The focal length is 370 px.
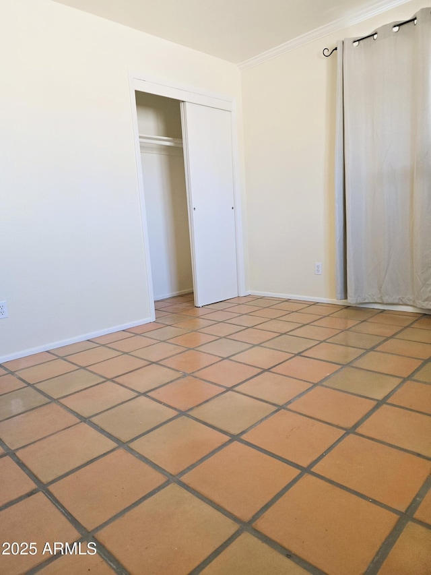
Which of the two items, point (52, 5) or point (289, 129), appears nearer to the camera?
point (52, 5)

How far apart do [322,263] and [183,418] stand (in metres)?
2.28

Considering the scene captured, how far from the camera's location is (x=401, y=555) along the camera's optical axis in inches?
33.9

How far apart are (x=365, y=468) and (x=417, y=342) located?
131cm

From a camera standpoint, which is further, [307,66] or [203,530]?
[307,66]

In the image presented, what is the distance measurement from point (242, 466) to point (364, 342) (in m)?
1.37

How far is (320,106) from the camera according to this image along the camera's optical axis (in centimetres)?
318

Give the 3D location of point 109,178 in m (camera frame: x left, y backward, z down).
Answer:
(0.79, -2.79, -0.82)

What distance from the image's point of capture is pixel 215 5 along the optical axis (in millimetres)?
2564

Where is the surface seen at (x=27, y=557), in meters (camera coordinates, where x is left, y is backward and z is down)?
(0.47, -0.93, 0.67)

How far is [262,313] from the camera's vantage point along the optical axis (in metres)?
3.18

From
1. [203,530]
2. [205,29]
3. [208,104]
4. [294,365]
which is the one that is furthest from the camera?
[208,104]

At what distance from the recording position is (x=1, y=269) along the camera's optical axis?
2316 millimetres

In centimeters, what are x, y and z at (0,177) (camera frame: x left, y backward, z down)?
(131, -228, -67)

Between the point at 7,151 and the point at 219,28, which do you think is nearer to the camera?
the point at 7,151

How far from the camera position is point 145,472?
3.99 feet

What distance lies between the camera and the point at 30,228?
2410 mm

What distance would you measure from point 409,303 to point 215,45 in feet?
8.79

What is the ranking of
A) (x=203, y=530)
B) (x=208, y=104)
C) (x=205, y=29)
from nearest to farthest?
(x=203, y=530) < (x=205, y=29) < (x=208, y=104)

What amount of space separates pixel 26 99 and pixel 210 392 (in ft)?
6.97

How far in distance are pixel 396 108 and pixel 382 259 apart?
42.9 inches

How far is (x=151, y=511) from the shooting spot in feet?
3.43

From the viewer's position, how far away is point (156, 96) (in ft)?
12.9
